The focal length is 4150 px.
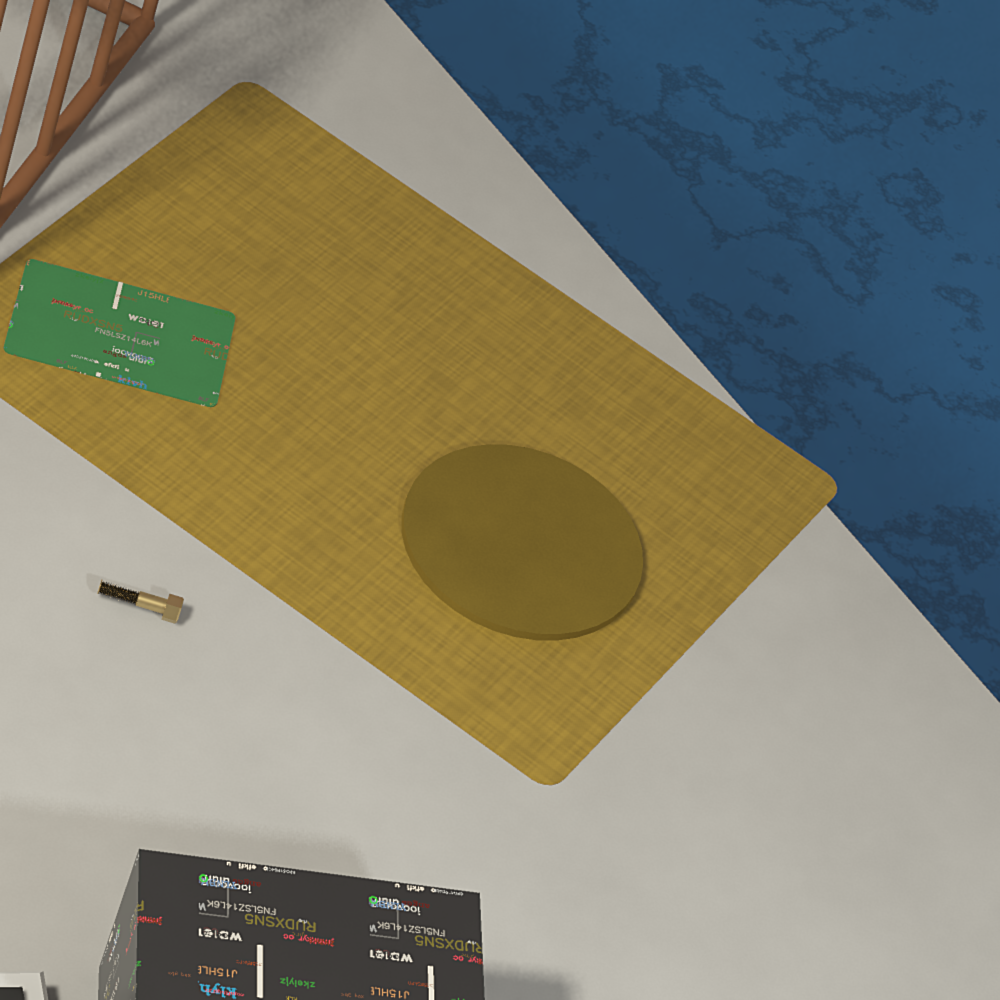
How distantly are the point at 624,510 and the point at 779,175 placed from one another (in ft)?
4.556

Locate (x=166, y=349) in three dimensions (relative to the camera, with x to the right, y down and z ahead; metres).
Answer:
(-0.132, -0.059, 1.639)

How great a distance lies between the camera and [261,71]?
176.4 centimetres

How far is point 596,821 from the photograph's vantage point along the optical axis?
1539 mm

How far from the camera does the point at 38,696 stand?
4.948 ft

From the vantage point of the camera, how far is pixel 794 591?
1.645m

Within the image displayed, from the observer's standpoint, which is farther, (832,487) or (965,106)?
(965,106)

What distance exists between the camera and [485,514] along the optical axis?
162.2cm

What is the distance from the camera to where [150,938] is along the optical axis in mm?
1362

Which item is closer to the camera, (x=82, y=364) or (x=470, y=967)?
(x=470, y=967)

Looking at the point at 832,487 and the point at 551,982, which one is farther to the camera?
the point at 832,487

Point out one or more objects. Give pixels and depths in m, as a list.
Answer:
- coaster (522,542): 1.617 m
- bolt (146,600): 1.543 m

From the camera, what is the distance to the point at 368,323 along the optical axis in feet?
5.512

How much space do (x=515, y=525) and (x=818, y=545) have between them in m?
0.129

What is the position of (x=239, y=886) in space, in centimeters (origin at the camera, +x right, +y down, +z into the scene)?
(-8.7, 12.9, 138.5)

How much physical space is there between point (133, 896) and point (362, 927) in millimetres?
77

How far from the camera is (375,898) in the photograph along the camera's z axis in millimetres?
1397

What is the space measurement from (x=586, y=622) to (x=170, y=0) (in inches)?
14.26
